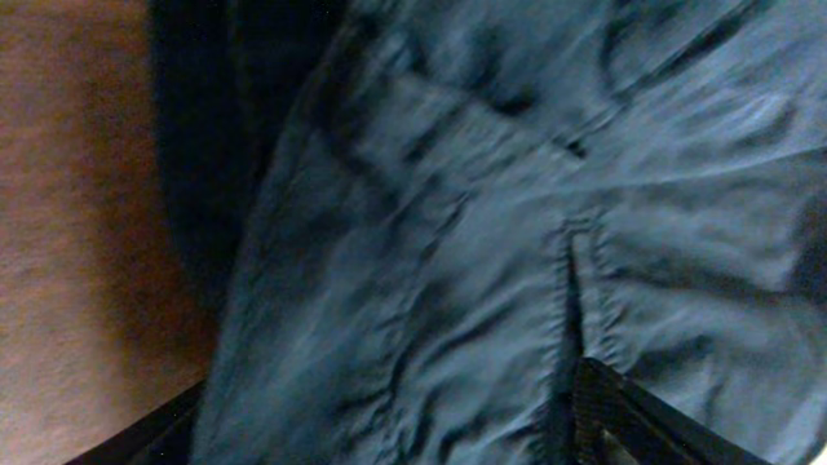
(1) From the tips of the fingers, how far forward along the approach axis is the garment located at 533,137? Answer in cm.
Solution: about 5.6 centimetres
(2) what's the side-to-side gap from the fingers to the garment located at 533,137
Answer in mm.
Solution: 36 millimetres to the right
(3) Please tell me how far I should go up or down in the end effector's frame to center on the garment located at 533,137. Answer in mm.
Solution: 42 millimetres up
